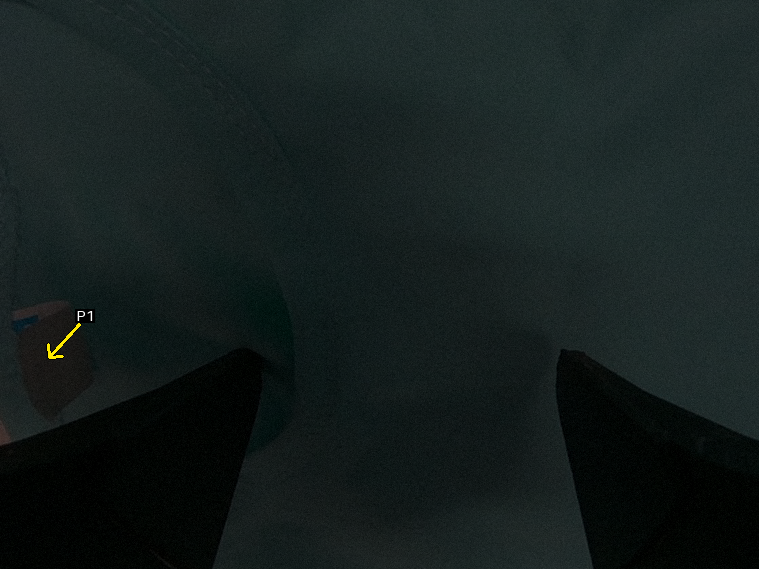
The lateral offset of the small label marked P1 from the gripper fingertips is 8.3 cm to the left.
